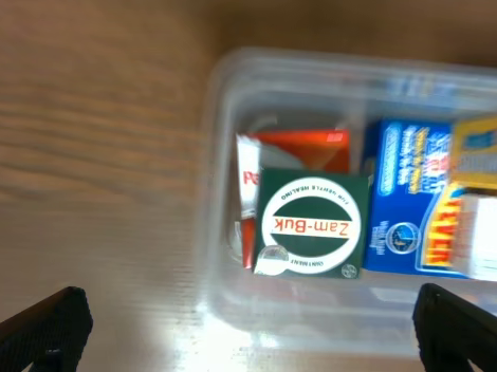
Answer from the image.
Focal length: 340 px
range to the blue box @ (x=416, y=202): 235 mm.
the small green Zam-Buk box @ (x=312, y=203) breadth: 65 mm.
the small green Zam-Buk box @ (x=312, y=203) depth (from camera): 205 mm.
